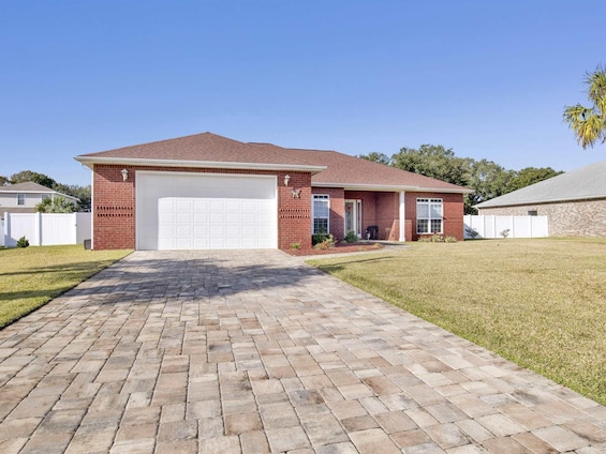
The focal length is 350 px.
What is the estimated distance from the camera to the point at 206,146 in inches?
568

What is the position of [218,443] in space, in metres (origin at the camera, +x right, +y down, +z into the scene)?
(-0.46, 1.19, 1.94)

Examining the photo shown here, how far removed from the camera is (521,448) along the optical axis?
1.87m

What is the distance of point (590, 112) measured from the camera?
39.7 ft

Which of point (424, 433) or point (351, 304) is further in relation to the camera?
point (351, 304)

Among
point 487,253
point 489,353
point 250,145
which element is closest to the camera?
point 489,353

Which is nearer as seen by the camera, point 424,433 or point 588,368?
point 424,433

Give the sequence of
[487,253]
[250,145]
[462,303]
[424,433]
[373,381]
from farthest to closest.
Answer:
[250,145]
[487,253]
[462,303]
[373,381]
[424,433]

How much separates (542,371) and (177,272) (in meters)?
7.20

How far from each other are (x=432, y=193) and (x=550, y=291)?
47.8 ft

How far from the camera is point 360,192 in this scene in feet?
65.3

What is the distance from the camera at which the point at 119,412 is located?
227 centimetres

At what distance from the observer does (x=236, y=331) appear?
4.01 metres

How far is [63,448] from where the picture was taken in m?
1.90

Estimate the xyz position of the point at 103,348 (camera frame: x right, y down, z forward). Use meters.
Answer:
(-1.93, 1.18, 3.47)

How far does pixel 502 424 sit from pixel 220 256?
32.1 ft

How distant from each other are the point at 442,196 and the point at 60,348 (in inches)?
785

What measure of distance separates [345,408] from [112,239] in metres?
12.5

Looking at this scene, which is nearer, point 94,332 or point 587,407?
point 587,407

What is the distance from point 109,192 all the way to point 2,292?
23.8 feet

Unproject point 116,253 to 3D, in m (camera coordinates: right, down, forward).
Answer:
(-6.14, 0.87, 11.78)

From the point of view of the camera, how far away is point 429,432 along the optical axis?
202 centimetres

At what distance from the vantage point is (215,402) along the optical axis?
2411 mm
